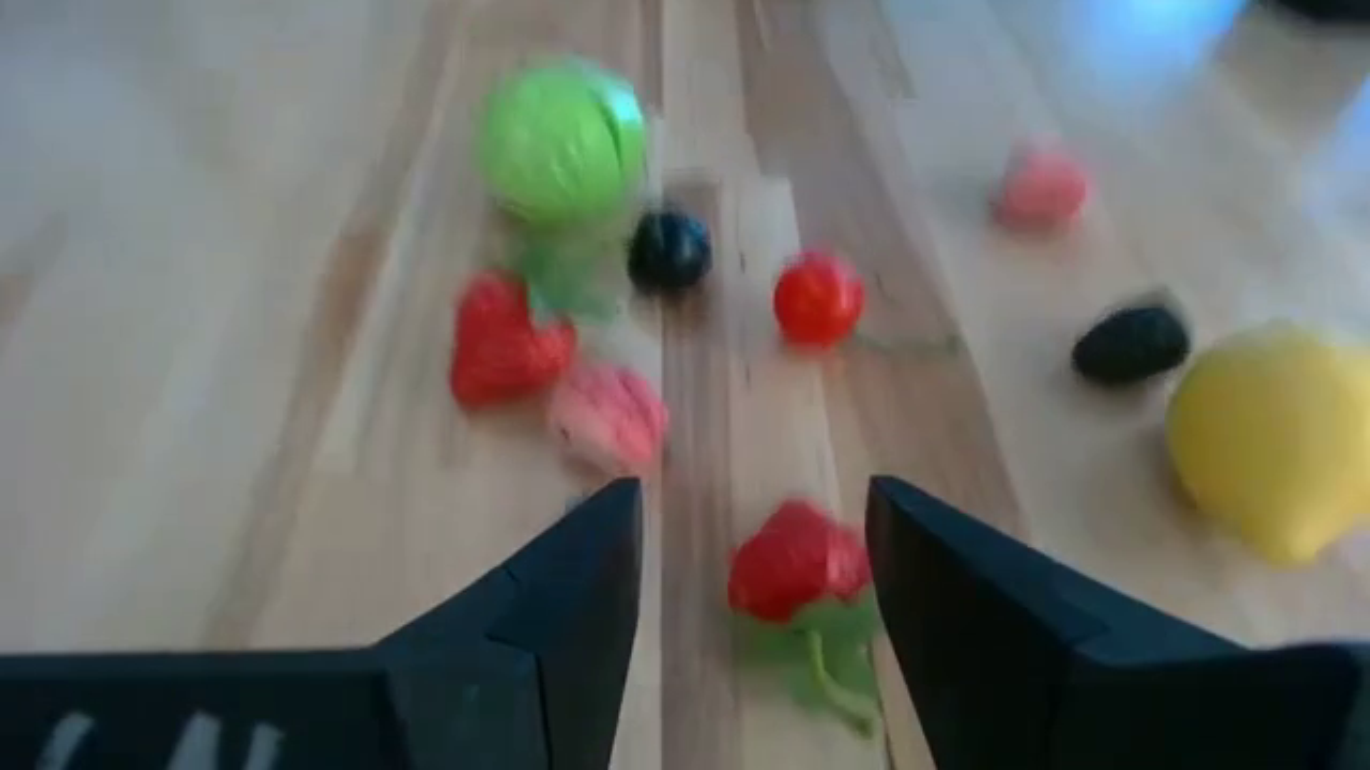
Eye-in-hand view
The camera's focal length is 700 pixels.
- Suppose the image is mirrored top-to-bottom; is the small red toy strawberry at pixel column 801, row 599 then positioned higher in it than the blueberry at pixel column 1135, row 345?
a: no b: yes
- b
- Which side should I shove the blueberry from, right or left, so it slides out of the frame across the closer side edge?
a: right b: left
- b
- Nudge the cherry tomato at pixel column 820, row 291 a little leftward in the picture: are the blueberry and the cherry tomato at pixel column 820, row 291 then closer together or further apart?
a: further apart b: closer together
- a
- If the photo is revealed on screen with an upward wipe, which of the blueberry or the small red toy strawberry at pixel column 801, row 599 shows up first?
a: the small red toy strawberry b: the blueberry
- a
